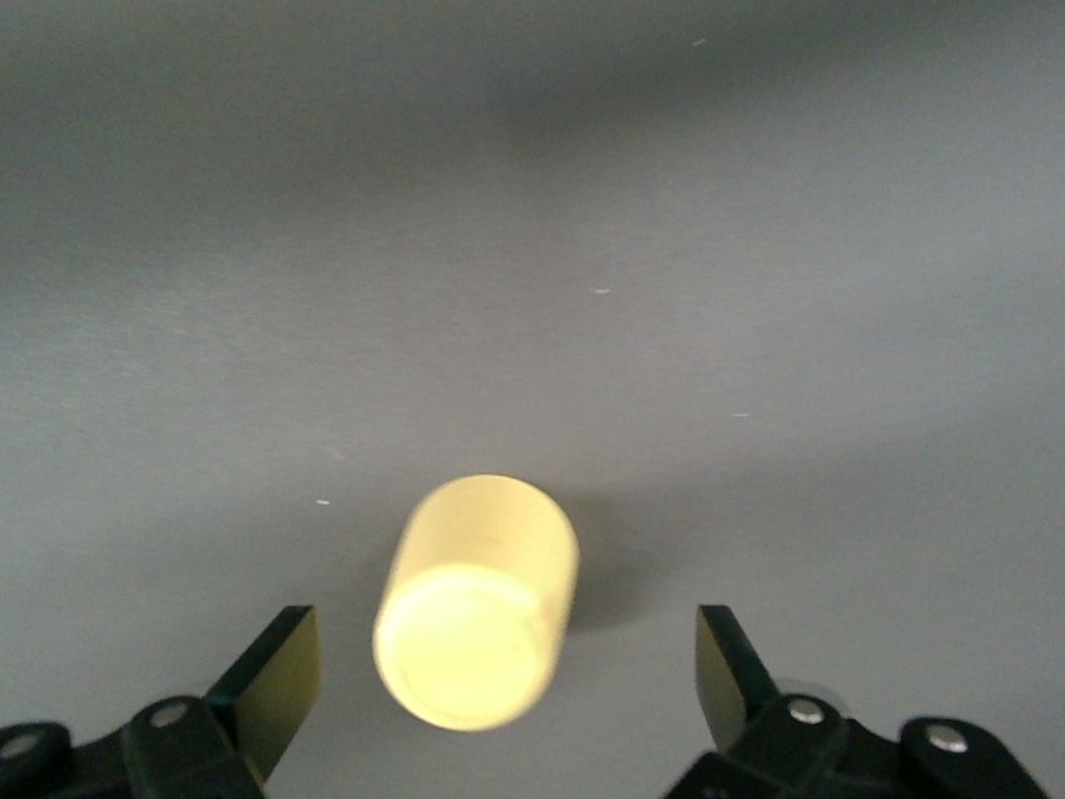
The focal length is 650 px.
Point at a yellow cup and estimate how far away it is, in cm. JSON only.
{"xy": [478, 601], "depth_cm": 19.8}
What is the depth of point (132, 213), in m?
0.26
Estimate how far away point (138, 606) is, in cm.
28.3
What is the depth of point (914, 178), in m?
0.27
